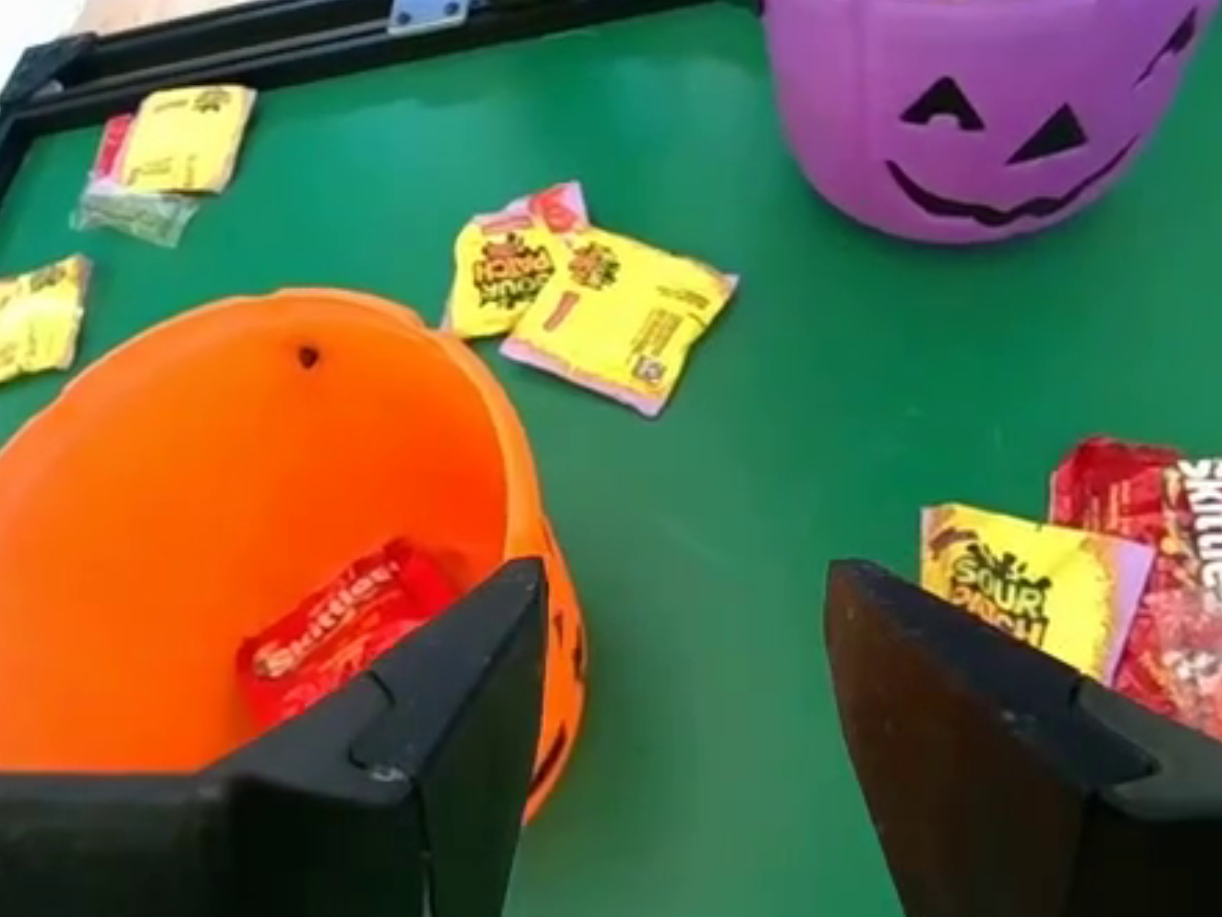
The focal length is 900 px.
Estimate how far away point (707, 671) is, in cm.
31.8
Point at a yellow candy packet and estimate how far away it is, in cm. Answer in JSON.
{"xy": [1043, 577], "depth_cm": 29.6}
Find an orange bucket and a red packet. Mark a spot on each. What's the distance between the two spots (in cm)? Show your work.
Orange bucket: at (289, 433), depth ~ 31.5 cm
Red packet: at (308, 655), depth ~ 32.8 cm
Gap across the image ~ 8.1 cm
Depth gap = 32.8 - 31.5 = 1.3 cm
Total distance = sqrt(gap across the image**2 + depth gap**2) = sqrt(8.1**2 + 1.3**2) = 8.2 cm
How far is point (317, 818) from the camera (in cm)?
4.3
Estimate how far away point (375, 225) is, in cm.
48.1
